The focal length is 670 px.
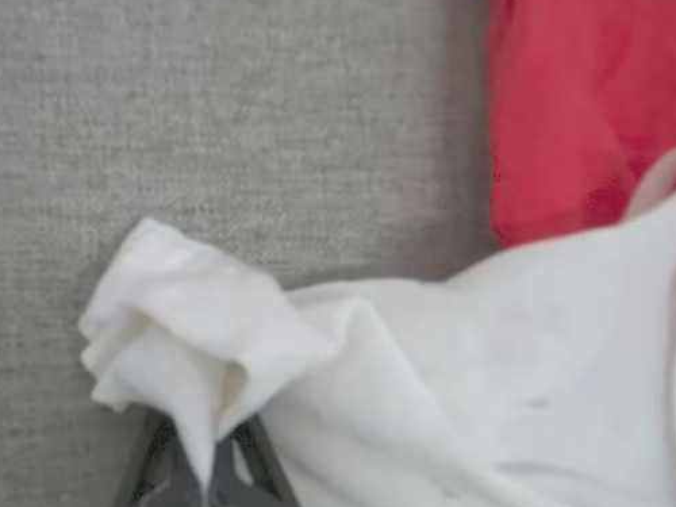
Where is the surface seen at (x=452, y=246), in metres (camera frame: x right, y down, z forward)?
(0.017, -0.001, 0.111)

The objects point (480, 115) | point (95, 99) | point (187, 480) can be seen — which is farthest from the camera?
point (480, 115)

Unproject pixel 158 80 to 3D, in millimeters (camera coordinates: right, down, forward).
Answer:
(-27, -27, 101)

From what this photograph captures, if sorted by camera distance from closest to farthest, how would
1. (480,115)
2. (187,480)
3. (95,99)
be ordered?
(187,480), (95,99), (480,115)

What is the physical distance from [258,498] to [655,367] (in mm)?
68

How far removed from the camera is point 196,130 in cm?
10.1

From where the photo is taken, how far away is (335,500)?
0.090m

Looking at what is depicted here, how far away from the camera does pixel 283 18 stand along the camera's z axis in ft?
0.365

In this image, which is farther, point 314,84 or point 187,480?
point 314,84

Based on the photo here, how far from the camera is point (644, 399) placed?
0.356 feet

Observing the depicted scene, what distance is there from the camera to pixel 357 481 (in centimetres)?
8.8

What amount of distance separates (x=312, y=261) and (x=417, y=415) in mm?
28

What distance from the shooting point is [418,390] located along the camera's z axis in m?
0.089

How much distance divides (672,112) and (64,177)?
105 millimetres

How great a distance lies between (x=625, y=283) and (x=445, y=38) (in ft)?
0.161

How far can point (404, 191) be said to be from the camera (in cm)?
11.1

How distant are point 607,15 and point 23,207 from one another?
4.20 inches

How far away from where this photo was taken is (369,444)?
3.48 inches

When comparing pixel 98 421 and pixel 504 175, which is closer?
pixel 98 421

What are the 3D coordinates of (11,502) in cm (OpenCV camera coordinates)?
(-4.4, 3.4, 8.2)

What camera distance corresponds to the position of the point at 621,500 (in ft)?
0.329

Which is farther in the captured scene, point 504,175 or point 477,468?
point 504,175
